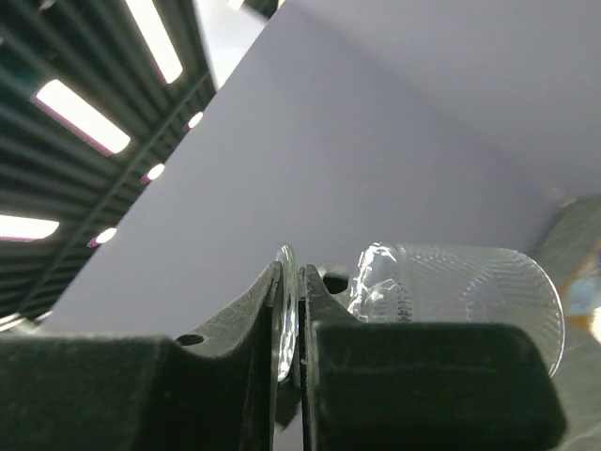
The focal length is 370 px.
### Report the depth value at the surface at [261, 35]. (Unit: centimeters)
90.1 cm

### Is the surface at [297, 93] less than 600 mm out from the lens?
No

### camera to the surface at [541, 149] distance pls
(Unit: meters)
0.830 m

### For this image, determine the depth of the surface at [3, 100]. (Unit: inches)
68.3 in

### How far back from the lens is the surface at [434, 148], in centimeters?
93.0 cm

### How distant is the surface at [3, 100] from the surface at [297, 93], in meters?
1.666 m

